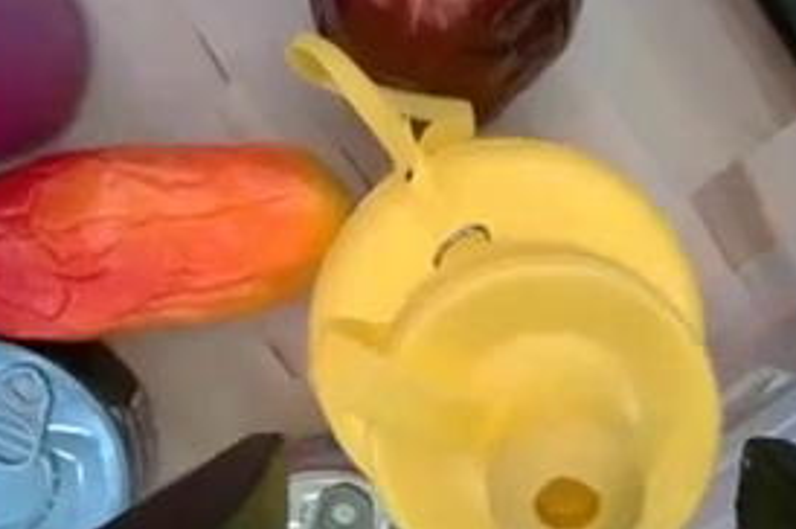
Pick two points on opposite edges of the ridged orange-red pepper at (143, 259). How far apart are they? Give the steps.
True size: about 4.9 cm
Opposite edges: (131, 146), (151, 328)
Size in the image = sqrt((151 - 131)^2 + (328 - 146)^2) = 183 px
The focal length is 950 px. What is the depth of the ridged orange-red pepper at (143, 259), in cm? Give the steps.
Depth = focal length * true size / size in the image = 950 * 4.9 / 183 = 25.4 cm
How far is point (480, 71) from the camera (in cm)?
22.4
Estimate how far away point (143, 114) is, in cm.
28.6
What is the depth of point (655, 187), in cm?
29.1
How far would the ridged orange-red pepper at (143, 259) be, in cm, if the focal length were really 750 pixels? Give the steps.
Depth = focal length * true size / size in the image = 750 * 4.9 / 183 = 20.1 cm
